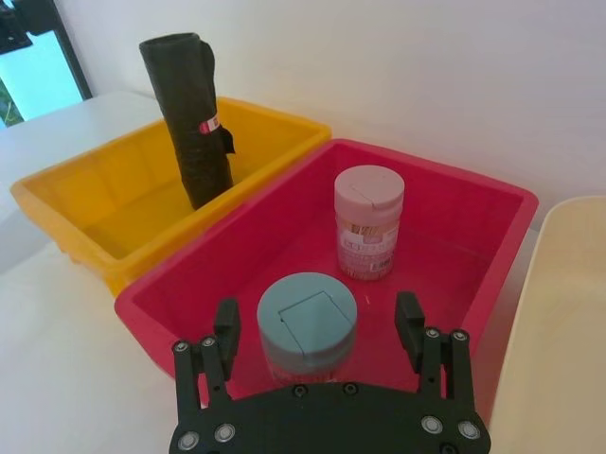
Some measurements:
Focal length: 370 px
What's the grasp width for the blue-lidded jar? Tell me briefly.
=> 0.046 m
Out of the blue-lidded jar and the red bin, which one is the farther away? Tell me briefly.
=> the red bin
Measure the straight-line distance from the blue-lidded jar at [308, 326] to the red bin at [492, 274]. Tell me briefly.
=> Estimated: 0.113 m.
